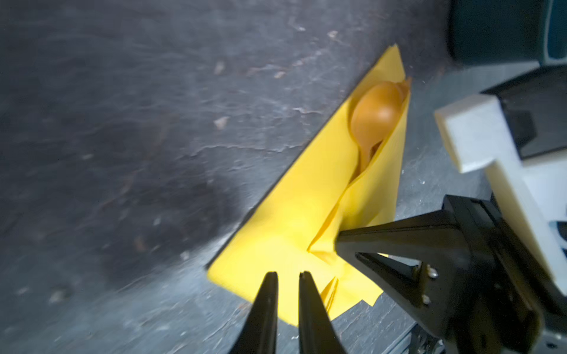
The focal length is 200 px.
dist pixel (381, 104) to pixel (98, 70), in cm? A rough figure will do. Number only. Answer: 15
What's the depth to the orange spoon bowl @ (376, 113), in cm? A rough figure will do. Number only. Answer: 14
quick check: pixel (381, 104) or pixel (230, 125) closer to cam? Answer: pixel (230, 125)
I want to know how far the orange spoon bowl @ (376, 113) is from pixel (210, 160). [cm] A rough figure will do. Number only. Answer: 12
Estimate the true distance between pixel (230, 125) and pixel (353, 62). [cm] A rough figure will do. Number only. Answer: 10
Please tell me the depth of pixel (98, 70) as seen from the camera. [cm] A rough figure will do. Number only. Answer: 7
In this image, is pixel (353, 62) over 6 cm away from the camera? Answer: yes
